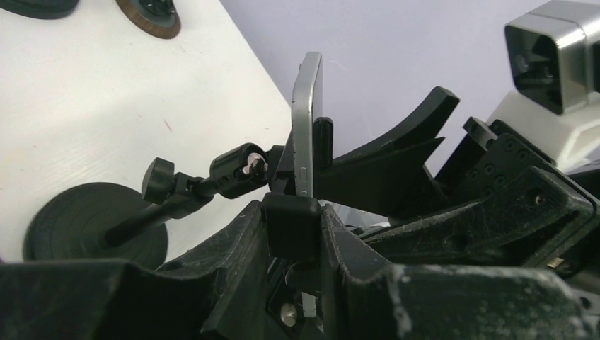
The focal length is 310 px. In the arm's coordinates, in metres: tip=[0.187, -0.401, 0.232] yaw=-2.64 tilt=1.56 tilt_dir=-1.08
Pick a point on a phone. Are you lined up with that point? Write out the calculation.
Phone: pixel (307, 93)
Spot straight below the gripper: (106, 295)
Offset right in the image ~ -0.033 m (measured in the arm's xy plane; from this camera angle, the point appears right of the landing spot)
Offset up in the image ~ 0.023 m
Image right, in the arm's axes = (cos(yaw), sin(yaw)) = (cos(-2.64), sin(-2.64)) = (-0.877, -0.481)
Image up, in the arm's axes = (-sin(yaw), cos(yaw)) = (0.481, -0.877)
Move = offset right * image right + offset up * image up = -0.033 * (-0.877, -0.481) + 0.023 * (0.481, -0.877) = (0.040, -0.004) m
Goal = tip + move = (0.187, -0.401) + (0.040, -0.004) = (0.227, -0.405) m
Length of the move = sqrt(0.040**2 + (-0.004)**2) = 0.040 m
Lined up (within 0.02 m)? 0.040 >= 0.02, so no
